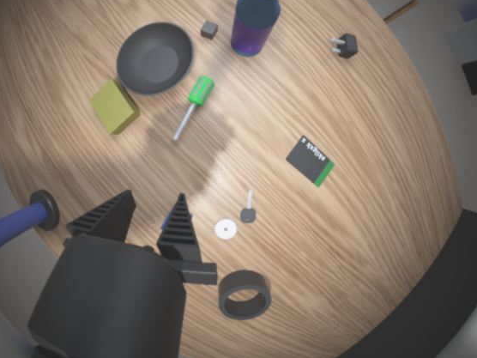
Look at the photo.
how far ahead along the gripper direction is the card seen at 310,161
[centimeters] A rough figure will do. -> 20 cm along the approach axis.
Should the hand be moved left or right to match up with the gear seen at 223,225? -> The gear seen at 223,225? right.
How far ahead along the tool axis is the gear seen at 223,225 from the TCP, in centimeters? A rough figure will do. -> It's 13 cm.
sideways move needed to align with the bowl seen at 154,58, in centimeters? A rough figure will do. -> 8 cm left, roughly.
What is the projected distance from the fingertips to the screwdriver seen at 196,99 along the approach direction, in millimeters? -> Approximately 201 mm.
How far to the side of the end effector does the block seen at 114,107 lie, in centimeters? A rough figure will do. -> Maybe 14 cm left.
